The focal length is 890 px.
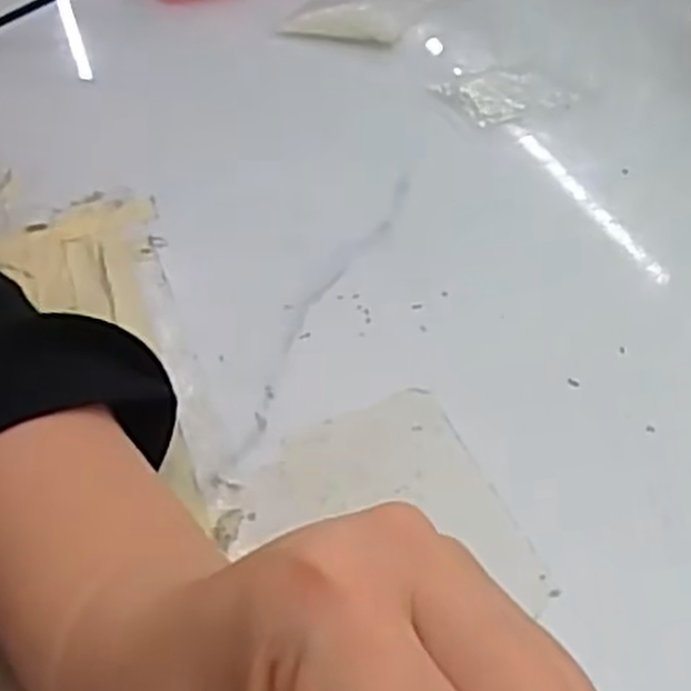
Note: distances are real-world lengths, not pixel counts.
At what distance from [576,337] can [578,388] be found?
25 millimetres

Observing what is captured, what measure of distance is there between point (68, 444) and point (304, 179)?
0.217 metres

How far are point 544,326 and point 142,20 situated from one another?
0.353 metres

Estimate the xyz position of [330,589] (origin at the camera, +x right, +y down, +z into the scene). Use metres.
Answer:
(-0.002, 0.036, 0.139)

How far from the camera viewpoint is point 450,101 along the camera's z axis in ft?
1.478

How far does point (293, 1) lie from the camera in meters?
0.562

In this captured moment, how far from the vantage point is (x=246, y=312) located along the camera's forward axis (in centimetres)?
36.0

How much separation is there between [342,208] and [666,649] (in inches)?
9.04

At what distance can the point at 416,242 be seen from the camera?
1.247 ft

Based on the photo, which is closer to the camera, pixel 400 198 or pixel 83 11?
pixel 400 198

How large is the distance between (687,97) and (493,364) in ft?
0.708

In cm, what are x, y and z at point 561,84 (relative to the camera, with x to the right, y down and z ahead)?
(11.7, -14.1, 46.0)

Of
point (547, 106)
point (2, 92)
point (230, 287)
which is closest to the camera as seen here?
point (230, 287)

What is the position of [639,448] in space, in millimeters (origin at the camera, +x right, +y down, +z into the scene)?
(99, 34, 297)

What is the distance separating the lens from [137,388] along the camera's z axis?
0.274 meters

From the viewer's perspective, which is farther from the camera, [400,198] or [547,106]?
[547,106]

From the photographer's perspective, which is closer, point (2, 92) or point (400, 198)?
point (400, 198)

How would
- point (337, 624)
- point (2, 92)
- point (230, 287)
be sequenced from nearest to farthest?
point (337, 624) → point (230, 287) → point (2, 92)

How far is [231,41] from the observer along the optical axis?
53.7cm

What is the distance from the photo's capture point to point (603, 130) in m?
0.427

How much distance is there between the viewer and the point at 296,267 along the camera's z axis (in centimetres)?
37.6

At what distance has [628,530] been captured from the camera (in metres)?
0.278

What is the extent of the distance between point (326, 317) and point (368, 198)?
0.078m
